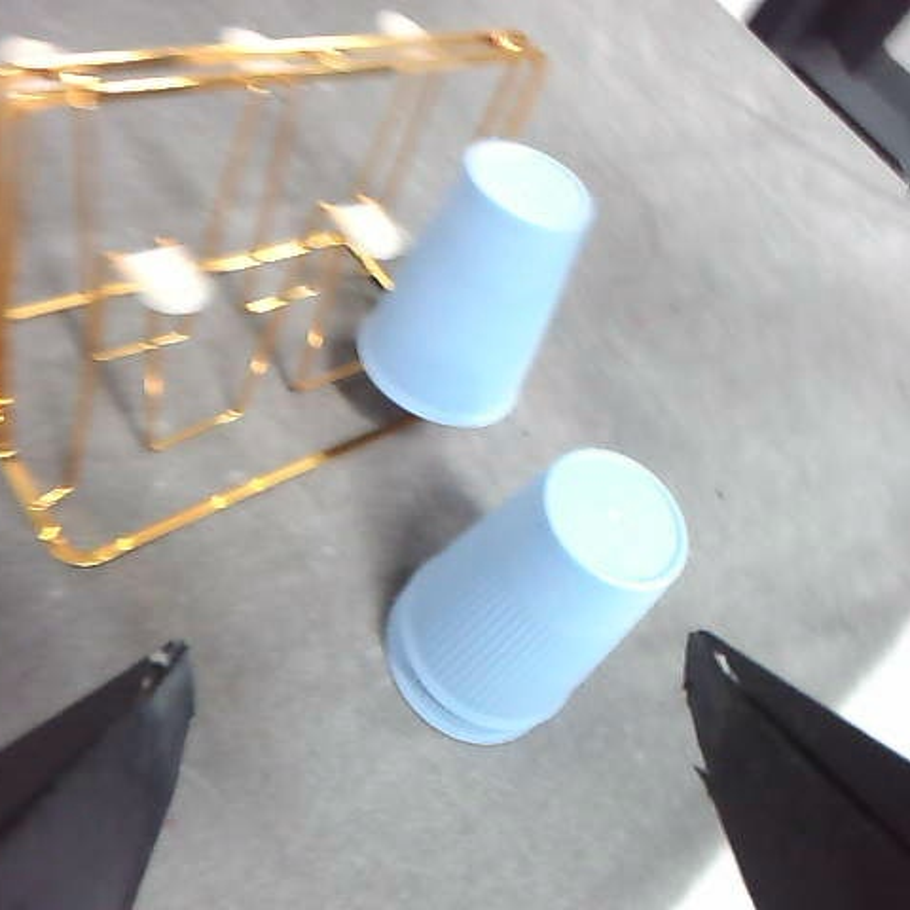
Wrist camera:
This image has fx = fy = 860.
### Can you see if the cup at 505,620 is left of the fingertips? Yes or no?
No.

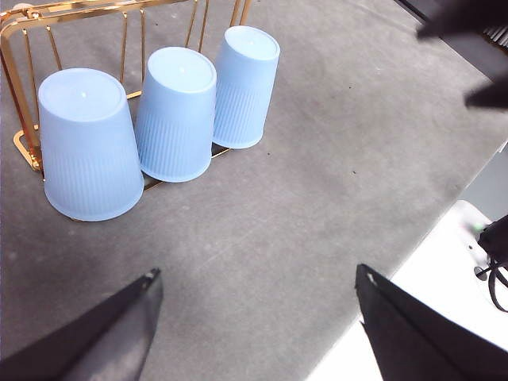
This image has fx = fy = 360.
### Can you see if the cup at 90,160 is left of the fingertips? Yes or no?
Yes.

